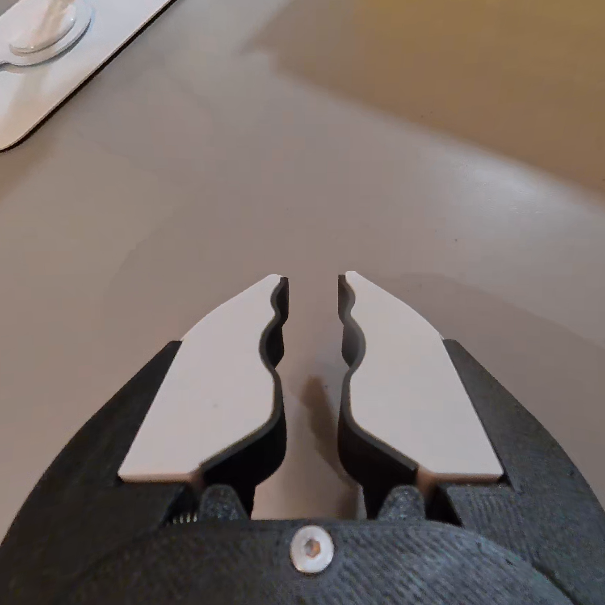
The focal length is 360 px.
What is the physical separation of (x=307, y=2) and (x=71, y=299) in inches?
10.39

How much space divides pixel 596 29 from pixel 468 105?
0.09 meters

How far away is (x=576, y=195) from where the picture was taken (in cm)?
16.4

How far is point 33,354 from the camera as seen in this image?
20.5 cm

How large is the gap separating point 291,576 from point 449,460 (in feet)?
0.11

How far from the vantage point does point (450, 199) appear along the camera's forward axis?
0.18 metres

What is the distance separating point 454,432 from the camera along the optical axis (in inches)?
2.71

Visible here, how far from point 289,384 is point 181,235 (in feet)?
0.36

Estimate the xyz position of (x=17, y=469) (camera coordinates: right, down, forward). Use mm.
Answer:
(-137, 81, 181)

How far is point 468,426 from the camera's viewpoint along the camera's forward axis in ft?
0.23

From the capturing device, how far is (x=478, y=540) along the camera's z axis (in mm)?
49

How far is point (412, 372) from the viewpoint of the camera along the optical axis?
3.26 inches

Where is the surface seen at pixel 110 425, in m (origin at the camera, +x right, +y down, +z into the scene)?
(-0.038, 0.025, 0.074)

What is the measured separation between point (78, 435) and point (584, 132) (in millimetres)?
240

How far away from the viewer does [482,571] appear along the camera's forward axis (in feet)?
0.15

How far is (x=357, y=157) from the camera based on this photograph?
0.20 m

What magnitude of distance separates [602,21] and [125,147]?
30.1 centimetres

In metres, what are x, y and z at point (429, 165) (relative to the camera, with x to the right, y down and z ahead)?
(0.069, -0.073, 0.190)
